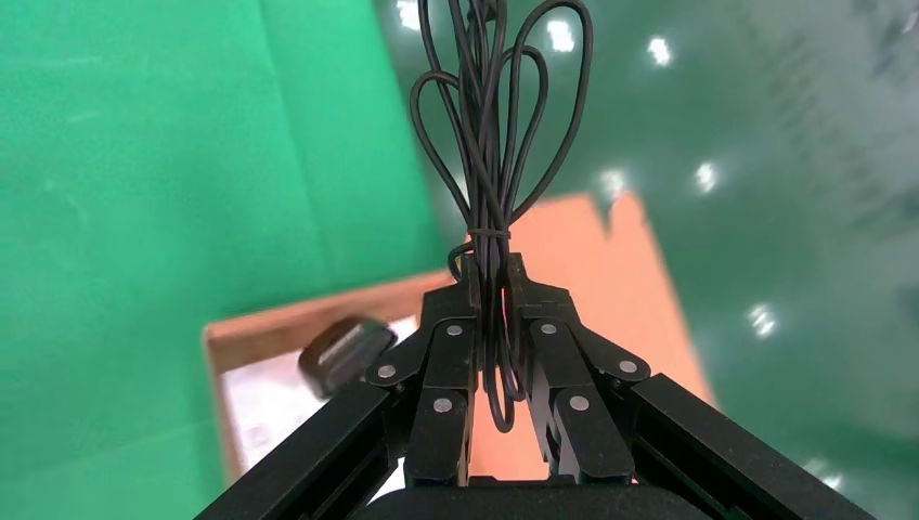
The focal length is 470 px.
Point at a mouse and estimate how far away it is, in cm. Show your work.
Position in the image: (345, 352)
Edges: (306, 380), (384, 322)
Apparent size = √((384 - 306)² + (380 - 322)²) = 97 px
Physical size ≈ 6.4 cm
Depth = focal length · physical size / apparent size = 470 · 6.4 / 97 = 31.0 cm
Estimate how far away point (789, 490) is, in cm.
7.2
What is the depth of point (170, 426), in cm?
29.4
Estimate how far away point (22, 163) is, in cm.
30.1
